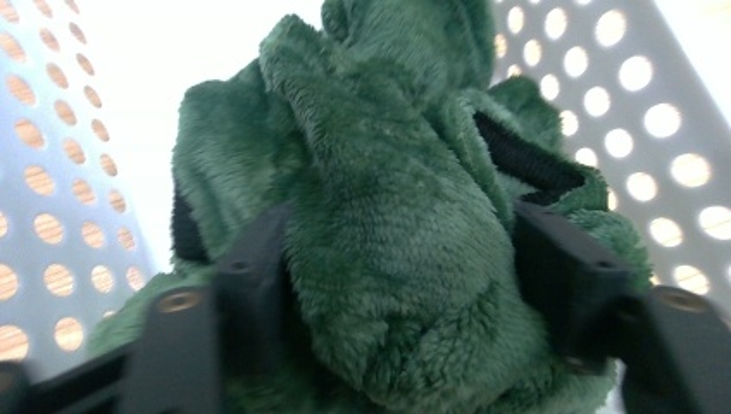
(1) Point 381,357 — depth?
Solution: About 62 millimetres
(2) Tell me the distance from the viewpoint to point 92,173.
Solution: About 122 millimetres
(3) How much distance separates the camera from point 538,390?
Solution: About 67 millimetres
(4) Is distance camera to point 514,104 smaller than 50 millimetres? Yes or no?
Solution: No
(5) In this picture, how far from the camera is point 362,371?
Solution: About 62 millimetres
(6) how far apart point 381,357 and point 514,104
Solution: About 85 millimetres
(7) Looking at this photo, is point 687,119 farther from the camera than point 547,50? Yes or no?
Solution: No
